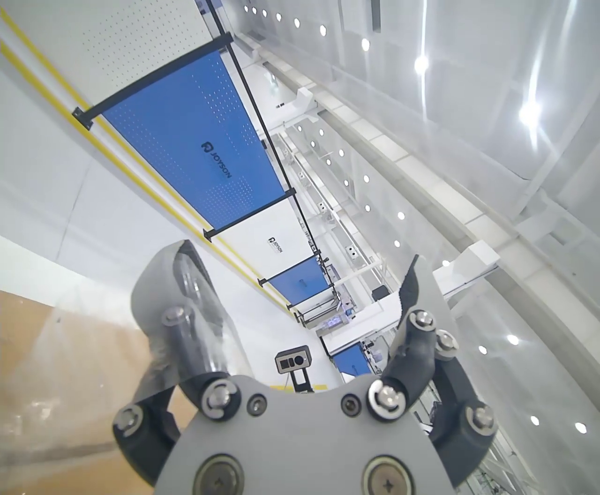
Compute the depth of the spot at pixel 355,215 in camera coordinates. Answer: That's 864.9 centimeters.
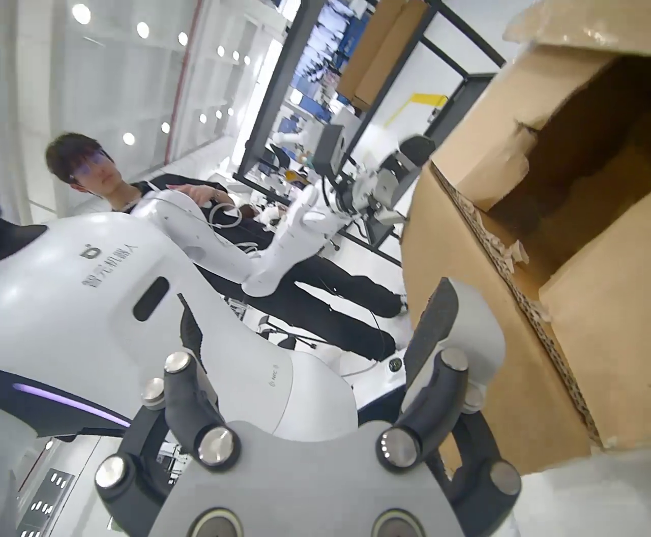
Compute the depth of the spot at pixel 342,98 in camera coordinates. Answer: That's 84.2 centimeters.
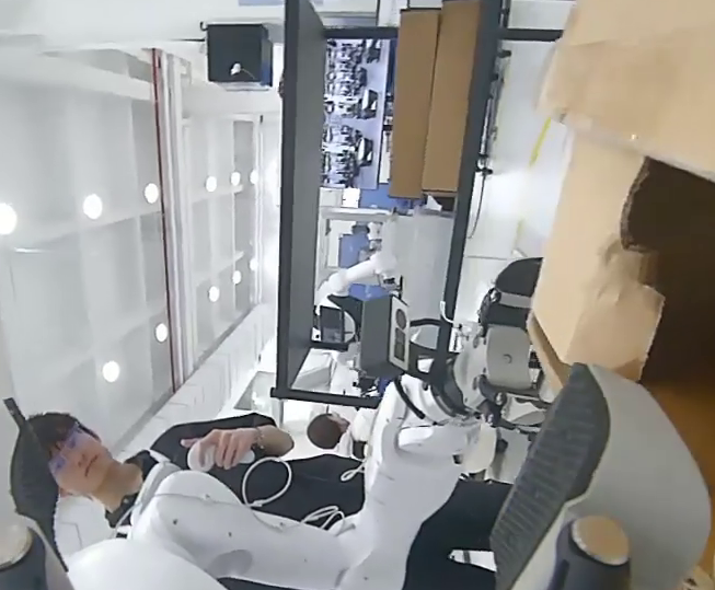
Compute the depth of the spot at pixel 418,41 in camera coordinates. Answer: That's 94.2 centimeters.
